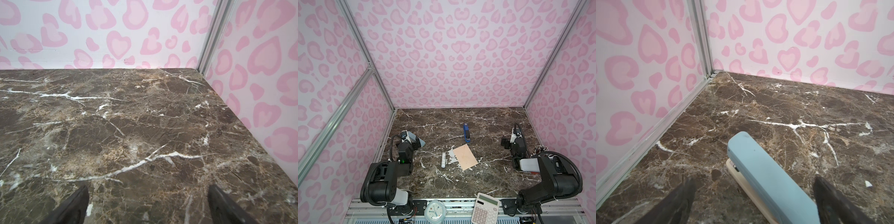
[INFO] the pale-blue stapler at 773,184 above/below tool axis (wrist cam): 3.8 cm down
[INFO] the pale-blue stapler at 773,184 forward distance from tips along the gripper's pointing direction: 2.6 cm
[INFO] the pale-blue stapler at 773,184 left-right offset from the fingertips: 2.2 cm right
